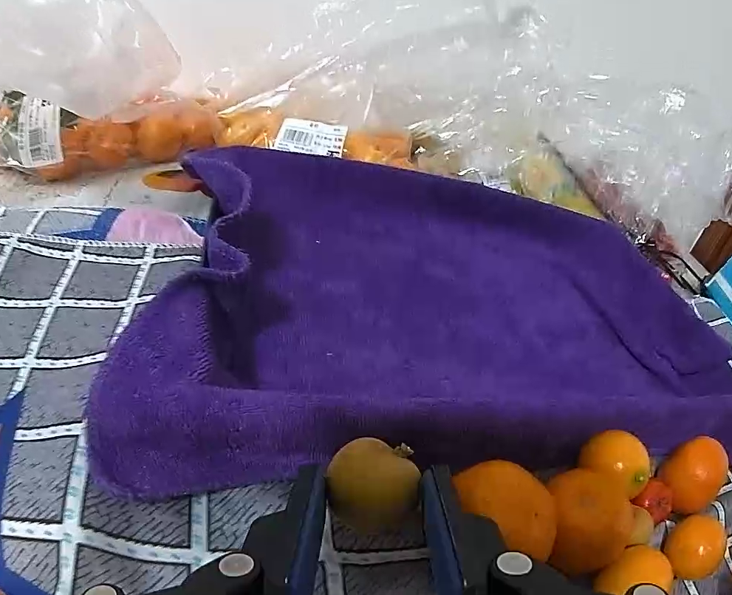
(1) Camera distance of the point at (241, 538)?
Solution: Roughly 12.6cm.
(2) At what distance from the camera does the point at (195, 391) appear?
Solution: Roughly 12.4cm.
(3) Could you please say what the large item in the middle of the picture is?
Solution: A purple cloth
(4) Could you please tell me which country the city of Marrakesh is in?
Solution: Marrakesh is in Morocco.
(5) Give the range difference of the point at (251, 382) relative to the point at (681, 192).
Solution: Roughly -26.4cm.
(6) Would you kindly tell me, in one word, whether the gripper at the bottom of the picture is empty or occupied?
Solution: Occupied
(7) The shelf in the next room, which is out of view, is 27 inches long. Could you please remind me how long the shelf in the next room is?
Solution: 27 inches
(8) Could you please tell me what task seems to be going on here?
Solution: A gripper seems to be picking up or moving a small round item.
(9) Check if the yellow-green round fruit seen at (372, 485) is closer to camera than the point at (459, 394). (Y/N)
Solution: Y.
